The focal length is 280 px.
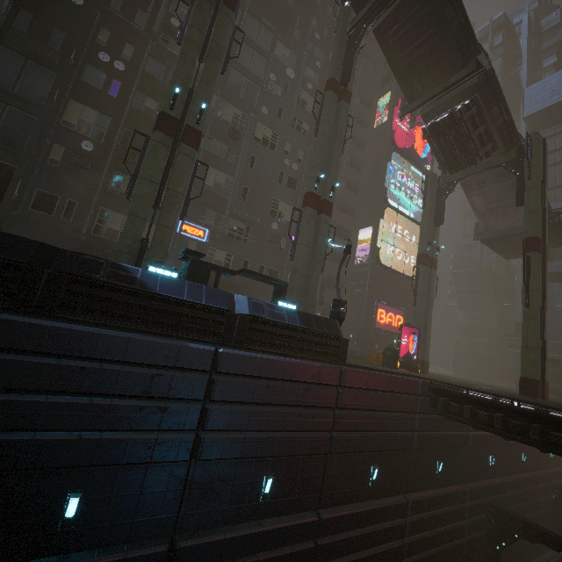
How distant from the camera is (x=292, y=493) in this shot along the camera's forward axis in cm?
1120

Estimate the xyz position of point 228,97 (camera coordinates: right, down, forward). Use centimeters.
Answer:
(-431, -1512, 2320)

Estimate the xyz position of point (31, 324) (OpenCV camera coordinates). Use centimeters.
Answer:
(-647, 113, 728)

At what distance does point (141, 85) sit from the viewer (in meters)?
19.7

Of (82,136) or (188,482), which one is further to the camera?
(82,136)

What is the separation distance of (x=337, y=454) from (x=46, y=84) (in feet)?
81.0

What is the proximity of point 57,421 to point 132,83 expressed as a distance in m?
21.5

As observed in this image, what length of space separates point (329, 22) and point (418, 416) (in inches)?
1505

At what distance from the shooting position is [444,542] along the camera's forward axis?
52.0 feet

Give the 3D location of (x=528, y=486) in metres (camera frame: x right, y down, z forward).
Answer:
(19.30, 16.08, 21.94)

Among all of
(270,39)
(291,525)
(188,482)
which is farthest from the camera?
(270,39)

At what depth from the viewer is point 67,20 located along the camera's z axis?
16.4 meters

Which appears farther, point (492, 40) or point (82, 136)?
point (492, 40)

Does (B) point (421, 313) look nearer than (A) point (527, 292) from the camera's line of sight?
No

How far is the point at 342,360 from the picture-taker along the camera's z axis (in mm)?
13516

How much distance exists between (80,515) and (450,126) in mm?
28297

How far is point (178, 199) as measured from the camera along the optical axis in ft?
45.1

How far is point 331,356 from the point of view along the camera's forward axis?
13227 mm

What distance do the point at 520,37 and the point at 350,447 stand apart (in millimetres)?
82720

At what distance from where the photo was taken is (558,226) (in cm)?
2384

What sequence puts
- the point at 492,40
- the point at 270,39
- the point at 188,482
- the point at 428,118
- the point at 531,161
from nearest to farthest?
the point at 188,482 → the point at 531,161 → the point at 428,118 → the point at 270,39 → the point at 492,40

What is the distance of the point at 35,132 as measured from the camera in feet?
49.9

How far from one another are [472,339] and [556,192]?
23.9m
